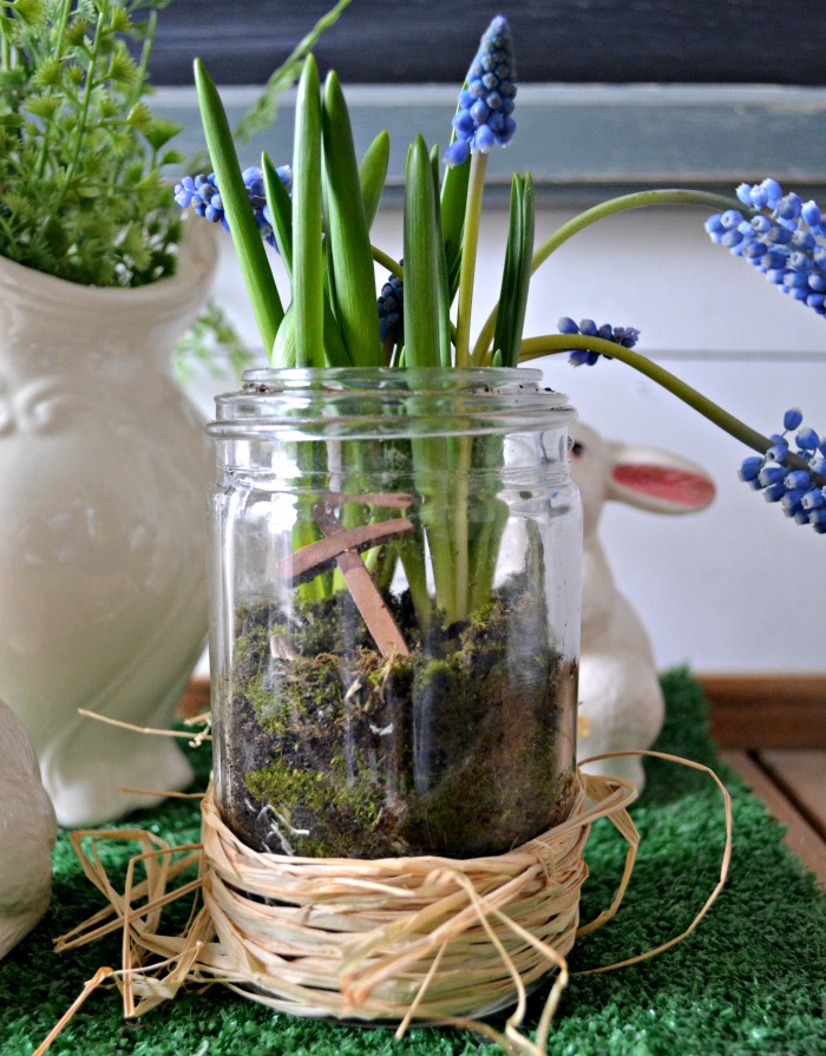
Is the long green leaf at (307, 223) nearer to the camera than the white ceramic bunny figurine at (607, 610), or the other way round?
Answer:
The long green leaf.
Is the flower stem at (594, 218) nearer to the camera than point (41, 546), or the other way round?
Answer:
The flower stem at (594, 218).
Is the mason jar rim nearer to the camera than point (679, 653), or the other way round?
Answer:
The mason jar rim.
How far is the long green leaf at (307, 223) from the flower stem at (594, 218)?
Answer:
7.4 cm.
